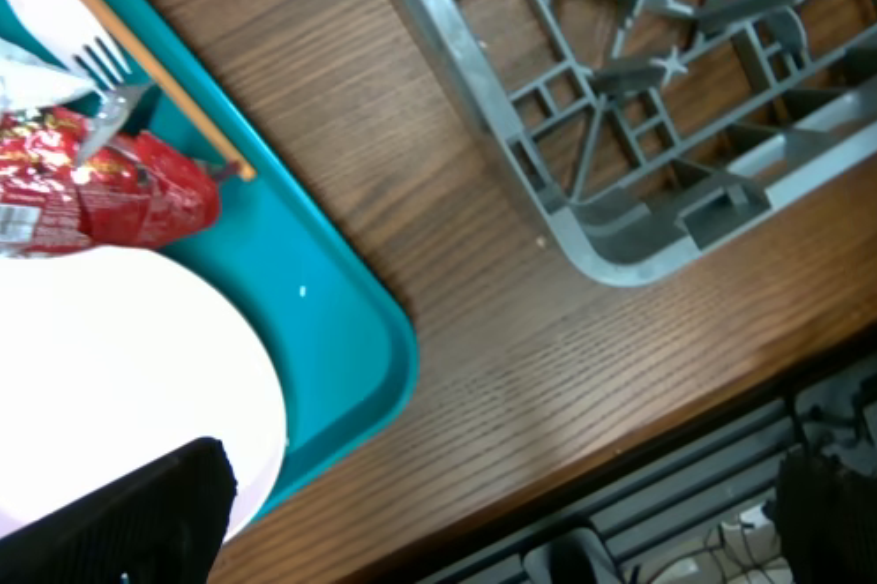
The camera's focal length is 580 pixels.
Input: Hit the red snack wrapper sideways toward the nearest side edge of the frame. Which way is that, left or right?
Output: left
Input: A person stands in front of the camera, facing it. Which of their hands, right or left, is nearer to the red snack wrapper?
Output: right
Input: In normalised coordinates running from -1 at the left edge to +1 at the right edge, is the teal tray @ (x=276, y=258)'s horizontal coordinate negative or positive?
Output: negative
